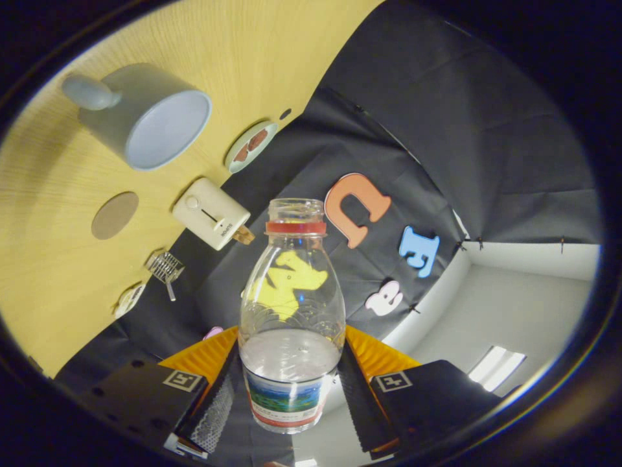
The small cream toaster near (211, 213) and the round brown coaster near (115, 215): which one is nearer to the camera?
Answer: The round brown coaster
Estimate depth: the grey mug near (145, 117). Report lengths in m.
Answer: 0.075 metres
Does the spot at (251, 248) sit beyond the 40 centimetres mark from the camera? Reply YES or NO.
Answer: YES
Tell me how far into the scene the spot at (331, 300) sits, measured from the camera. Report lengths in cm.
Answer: 10.1 centimetres
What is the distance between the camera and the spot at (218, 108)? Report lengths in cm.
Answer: 28.2 centimetres
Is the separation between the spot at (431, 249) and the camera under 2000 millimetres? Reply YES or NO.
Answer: YES
